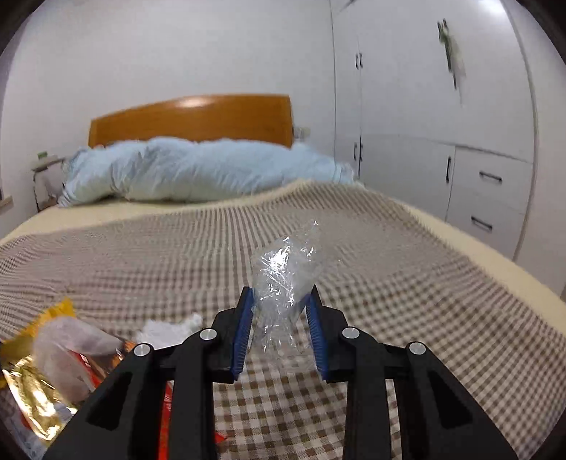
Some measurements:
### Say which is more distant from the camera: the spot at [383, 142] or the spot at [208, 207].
spot at [383, 142]

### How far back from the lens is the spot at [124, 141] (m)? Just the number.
1.38

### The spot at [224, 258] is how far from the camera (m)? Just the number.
0.34

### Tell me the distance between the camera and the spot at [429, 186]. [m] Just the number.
0.98

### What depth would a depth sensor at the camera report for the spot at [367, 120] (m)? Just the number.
1.41

